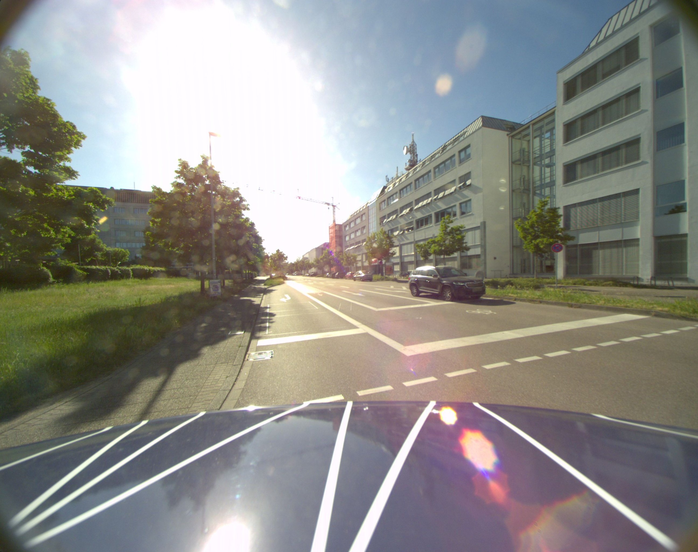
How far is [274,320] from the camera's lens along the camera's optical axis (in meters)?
9.26

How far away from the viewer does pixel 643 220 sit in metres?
17.1

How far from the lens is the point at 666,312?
6875mm

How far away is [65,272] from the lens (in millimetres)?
25770

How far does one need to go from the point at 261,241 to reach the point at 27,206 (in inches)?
1012

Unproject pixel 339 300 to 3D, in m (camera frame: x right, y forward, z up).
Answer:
(-0.62, 14.55, -1.28)

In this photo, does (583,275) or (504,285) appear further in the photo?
(583,275)

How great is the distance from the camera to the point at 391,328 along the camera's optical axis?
729cm

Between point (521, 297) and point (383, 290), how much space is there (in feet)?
34.0

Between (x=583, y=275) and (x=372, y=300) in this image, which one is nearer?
(x=372, y=300)

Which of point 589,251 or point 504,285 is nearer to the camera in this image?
point 504,285

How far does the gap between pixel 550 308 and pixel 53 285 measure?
37908 millimetres

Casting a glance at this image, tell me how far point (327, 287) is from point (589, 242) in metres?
23.1

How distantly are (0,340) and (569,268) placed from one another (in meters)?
31.5

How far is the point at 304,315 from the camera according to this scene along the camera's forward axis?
33.6 ft

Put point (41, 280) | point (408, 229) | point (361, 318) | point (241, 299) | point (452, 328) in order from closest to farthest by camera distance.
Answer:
point (452, 328) → point (361, 318) → point (241, 299) → point (41, 280) → point (408, 229)

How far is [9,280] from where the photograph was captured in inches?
856

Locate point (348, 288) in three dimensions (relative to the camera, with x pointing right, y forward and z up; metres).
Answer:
(-0.20, 22.80, -0.94)

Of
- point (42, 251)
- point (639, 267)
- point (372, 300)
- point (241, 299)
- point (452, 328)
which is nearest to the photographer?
point (452, 328)

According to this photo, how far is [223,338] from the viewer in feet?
21.0

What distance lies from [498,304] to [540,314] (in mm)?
2169

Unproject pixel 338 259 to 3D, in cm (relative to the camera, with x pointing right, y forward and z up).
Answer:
(-291, 6172, 470)

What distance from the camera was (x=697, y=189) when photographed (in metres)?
14.9
